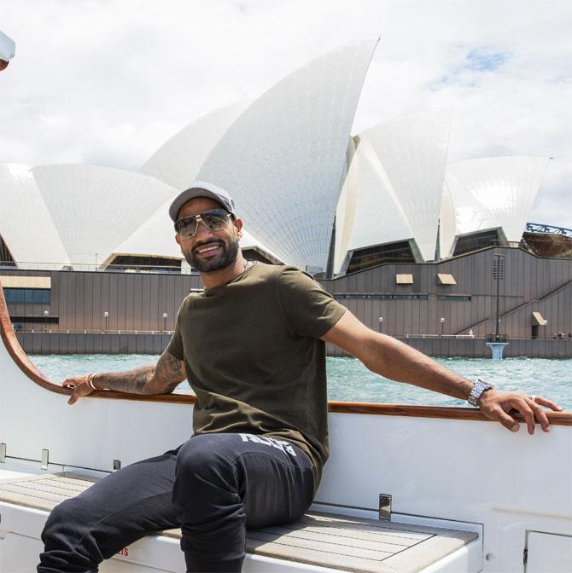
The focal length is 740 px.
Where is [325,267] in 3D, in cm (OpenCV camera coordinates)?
(156, -75, 2892)

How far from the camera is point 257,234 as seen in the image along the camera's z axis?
27766 millimetres

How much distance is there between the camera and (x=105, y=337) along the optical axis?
22.3 metres

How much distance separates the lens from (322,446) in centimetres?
176

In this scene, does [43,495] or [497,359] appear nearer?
[43,495]

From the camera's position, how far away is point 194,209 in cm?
181

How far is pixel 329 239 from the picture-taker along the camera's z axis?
1101 inches

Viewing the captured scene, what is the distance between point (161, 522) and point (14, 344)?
1.32 m

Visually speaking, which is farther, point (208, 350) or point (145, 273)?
point (145, 273)

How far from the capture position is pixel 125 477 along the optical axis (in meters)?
1.66

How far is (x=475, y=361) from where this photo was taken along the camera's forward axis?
2300 cm

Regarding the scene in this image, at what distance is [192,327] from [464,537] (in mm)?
801

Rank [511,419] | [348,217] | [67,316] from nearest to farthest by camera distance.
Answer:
1. [511,419]
2. [67,316]
3. [348,217]

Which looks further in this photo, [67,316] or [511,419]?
[67,316]

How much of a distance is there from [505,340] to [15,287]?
16102mm

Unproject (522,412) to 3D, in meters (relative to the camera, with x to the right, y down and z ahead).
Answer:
(0.51, 0.27, 1.58)

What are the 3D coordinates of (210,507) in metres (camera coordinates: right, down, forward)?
(-0.14, 0.42, 1.40)

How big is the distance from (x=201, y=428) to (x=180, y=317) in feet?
1.02

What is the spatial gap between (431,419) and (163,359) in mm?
751

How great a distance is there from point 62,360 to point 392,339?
20.1 metres

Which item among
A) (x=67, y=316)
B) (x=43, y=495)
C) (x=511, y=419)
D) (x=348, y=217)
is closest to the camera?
(x=511, y=419)

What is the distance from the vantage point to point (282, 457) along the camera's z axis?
1.58m

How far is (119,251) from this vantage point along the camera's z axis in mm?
27797
